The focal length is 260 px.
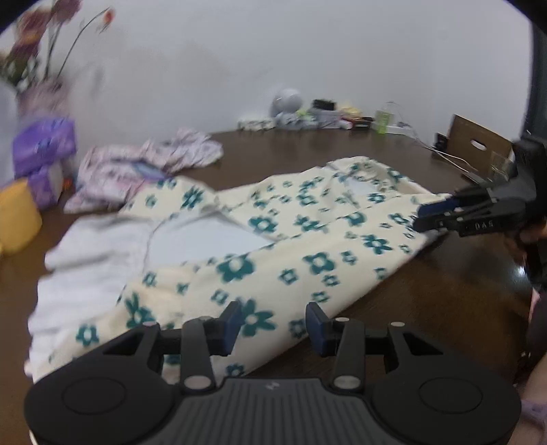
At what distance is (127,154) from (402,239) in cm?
42.0

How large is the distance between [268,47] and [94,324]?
0.802 metres

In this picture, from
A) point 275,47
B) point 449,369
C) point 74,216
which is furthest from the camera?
point 275,47

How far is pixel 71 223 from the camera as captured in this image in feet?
0.940

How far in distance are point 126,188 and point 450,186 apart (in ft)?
2.159

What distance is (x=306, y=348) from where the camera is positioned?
177mm

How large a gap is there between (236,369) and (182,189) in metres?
0.230

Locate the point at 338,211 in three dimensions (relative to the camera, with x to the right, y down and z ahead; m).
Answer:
(0.079, -0.045, 0.304)

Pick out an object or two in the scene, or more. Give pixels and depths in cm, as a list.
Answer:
- cardboard box (479,150): 91.9 cm

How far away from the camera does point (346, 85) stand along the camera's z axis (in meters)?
0.810

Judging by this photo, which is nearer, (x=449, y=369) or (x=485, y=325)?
(x=449, y=369)

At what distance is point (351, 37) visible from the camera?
26.70 inches

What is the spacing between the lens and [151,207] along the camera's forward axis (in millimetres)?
276

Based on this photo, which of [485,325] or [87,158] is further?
[87,158]

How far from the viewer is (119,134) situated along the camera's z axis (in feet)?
1.721

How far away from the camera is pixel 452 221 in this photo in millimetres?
227

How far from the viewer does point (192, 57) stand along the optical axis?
508mm

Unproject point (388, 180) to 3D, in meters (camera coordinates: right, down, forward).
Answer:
(0.193, -0.113, 0.388)
